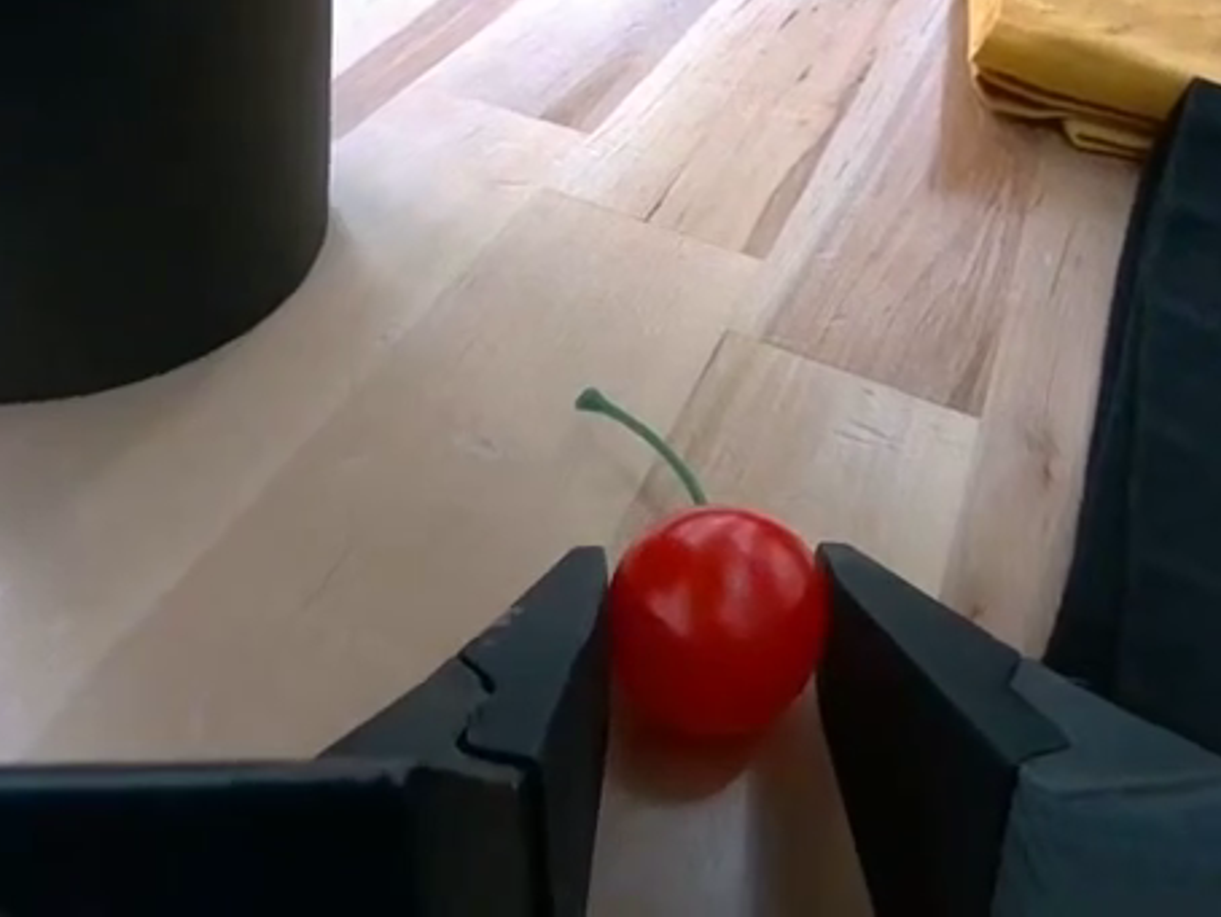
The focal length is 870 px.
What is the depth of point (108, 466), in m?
0.119
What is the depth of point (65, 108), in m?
0.093
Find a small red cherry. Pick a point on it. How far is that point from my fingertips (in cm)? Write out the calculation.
Where the fingertips would meet: pixel (726, 593), depth: about 11.0 cm
Small red cherry: pixel (716, 619), depth: about 8.9 cm
Ahead = object depth - fingertip depth = 8.9 - 11.0 = -2.1 cm
Right of the fingertips: about -0.3 cm
Down from the fingertips: about -0.1 cm
Distance = sqrt(ahead^2 + right^2 + down^2) = sqrt((-2.1)^2 + (-0.3)^2 + (-0.1)^2) = 2.1 cm
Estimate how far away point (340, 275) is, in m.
0.149
